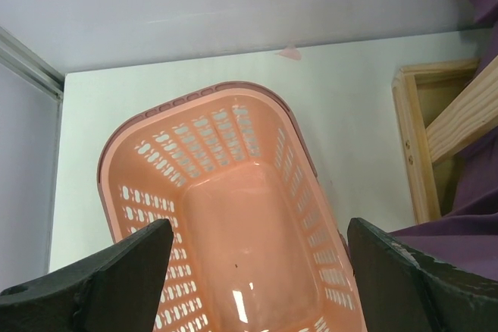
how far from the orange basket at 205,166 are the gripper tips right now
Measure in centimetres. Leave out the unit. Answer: 30.6
